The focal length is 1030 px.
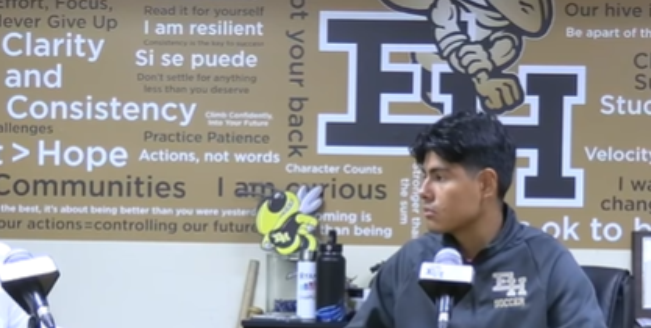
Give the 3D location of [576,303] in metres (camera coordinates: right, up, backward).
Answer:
(0.58, -0.32, -2.35)

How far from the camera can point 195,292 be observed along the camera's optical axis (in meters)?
3.96

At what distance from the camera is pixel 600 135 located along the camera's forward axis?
12.5ft

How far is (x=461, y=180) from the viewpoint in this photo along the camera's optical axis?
2475 mm

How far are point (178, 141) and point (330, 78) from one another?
0.62 meters

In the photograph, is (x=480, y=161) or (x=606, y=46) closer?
(x=480, y=161)

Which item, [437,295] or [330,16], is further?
[330,16]

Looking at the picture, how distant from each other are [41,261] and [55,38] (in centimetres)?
232

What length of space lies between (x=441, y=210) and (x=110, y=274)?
1902mm

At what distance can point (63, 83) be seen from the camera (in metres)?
4.03

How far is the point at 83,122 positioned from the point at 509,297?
2.15m

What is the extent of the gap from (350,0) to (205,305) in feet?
4.18

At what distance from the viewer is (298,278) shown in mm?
3644

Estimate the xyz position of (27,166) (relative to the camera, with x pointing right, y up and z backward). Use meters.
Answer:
(-1.12, -0.01, -4.02)

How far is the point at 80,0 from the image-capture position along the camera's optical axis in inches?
158

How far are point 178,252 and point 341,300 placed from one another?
0.69 metres

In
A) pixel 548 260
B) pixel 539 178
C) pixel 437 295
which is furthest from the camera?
pixel 539 178

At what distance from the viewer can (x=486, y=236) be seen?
8.24 feet

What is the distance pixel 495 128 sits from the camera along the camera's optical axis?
2.57m

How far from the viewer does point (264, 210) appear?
12.6 feet

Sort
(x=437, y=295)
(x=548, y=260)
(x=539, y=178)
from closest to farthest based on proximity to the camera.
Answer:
1. (x=437, y=295)
2. (x=548, y=260)
3. (x=539, y=178)

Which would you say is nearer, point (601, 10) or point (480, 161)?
point (480, 161)

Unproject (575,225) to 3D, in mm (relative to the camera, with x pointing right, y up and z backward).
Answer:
(937, -230, -3819)
